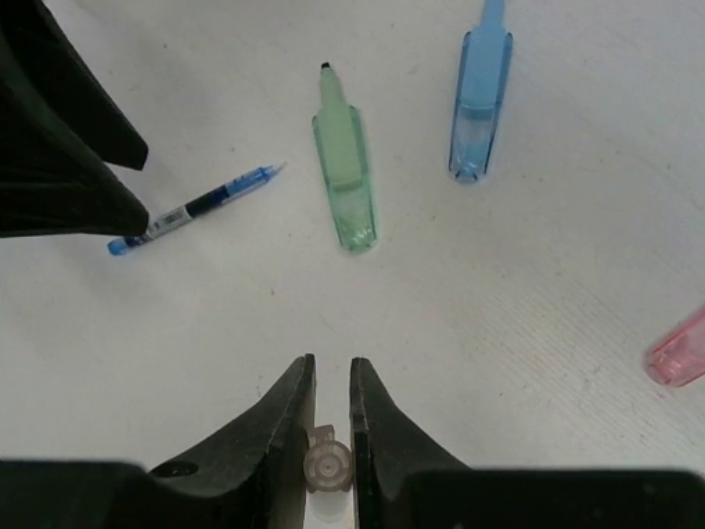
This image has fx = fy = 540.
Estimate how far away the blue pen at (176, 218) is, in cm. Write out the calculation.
Real span ≈ 12.4 cm
Edge pixels: (109, 252), (283, 165)
Apparent span = √((283 − 109)² + (252 − 165)²) = 195 px
Distance from the camera = focal length × real span ÷ apparent span = 540 × 12.4 ÷ 195 = 34.3 cm
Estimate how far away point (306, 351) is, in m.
0.302
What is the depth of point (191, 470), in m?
0.075
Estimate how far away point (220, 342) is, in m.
0.316
